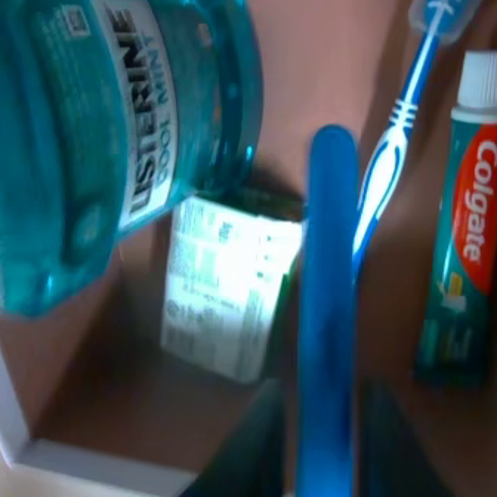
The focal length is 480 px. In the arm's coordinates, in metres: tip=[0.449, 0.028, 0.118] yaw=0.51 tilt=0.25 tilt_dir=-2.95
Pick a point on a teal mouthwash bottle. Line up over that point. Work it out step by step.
Teal mouthwash bottle: at (52, 99)
Going straight down, the gripper lands at: (377, 218)
Offset right in the image ≈ -0.053 m
Offset up in the image ≈ 0.057 m
Image right, in the arm's axes = (cos(yaw), sin(yaw)) = (cos(0.51), sin(0.51)) = (0.873, 0.488)
Image up, in the arm's axes = (-sin(yaw), cos(yaw)) = (-0.488, 0.873)
Move = offset right × image right + offset up × image up = -0.053 × (0.873, 0.488) + 0.057 × (-0.488, 0.873) = (-0.074, 0.024) m
Goal = tip + move = (0.449, 0.028) + (-0.074, 0.024) = (0.375, 0.052) m
Length of the move = √((-0.074)² + 0.024²) = 0.078 m
Already lined up (within 0.02 m)? 0.078 ≥ 0.02, so no
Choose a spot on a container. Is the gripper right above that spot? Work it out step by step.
Container: at (108, 416)
Going straight down, the gripper lands at: (377, 218)
Offset right in the image ≈ -0.109 m
Offset up in the image ≈ -0.086 m
Image right, in the arm's axes = (cos(yaw), sin(yaw)) = (cos(0.51), sin(0.51)) = (0.873, 0.488)
Image up, in the arm's axes = (-sin(yaw), cos(yaw)) = (-0.488, 0.873)
Move = offset right × image right + offset up × image up = -0.109 × (0.873, 0.488) + (-0.086) × (-0.488, 0.873) = (-0.053, -0.128) m
Goal = tip + move = (0.449, 0.028) + (-0.053, -0.128) = (0.396, -0.100) m
Length of the move = √((-0.053)² + (-0.128)²) = 0.139 m
Lined up (within 0.02 m)? 0.139 ≥ 0.02, so no
